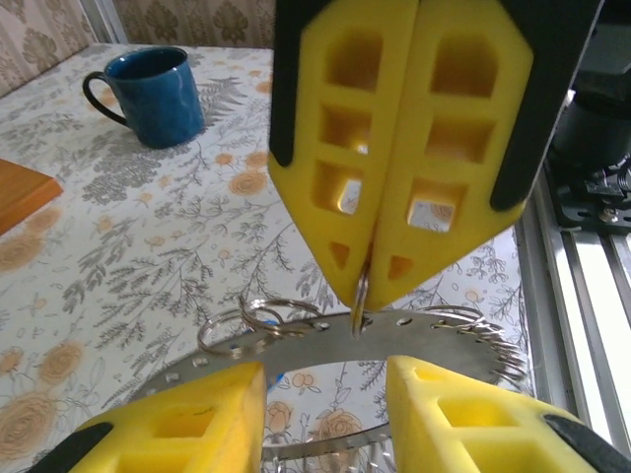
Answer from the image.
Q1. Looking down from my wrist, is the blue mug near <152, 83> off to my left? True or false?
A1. true

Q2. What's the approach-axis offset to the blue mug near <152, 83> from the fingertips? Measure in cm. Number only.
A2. 35

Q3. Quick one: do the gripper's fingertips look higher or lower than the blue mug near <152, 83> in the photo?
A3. lower

